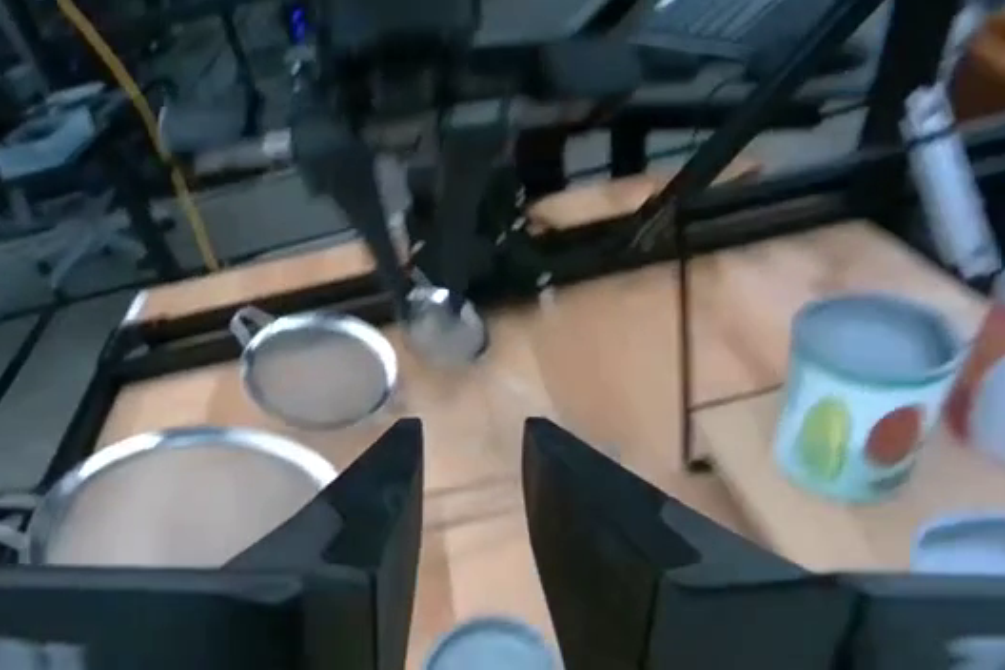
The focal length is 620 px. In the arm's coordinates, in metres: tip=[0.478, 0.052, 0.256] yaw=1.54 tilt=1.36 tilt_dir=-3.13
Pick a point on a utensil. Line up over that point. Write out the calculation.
Utensil: pixel (320, 364)
Where the gripper would land: below the picture
Error right in the picture ≈ -0.128 m
Error up in the picture ≈ 0.322 m
Picture right, in the arm's axes = (cos(yaw), sin(yaw)) = (cos(1.54), sin(1.54)) = (0.031, 1.000)
Picture up, in the arm's axes = (-sin(yaw), cos(yaw)) = (-1.000, 0.031)
Move = error right × picture right + error up × picture up = -0.128 × (0.031, 1.000) + 0.322 × (-1.000, 0.031) = (-0.326, -0.118) m
Target = tip + move = (0.478, 0.052) + (-0.326, -0.118) = (0.152, -0.066) m
Length of the move = √((-0.326)² + (-0.118)²) = 0.347 m
Already lined up (within 0.02 m)? 0.347 ≥ 0.02, so no
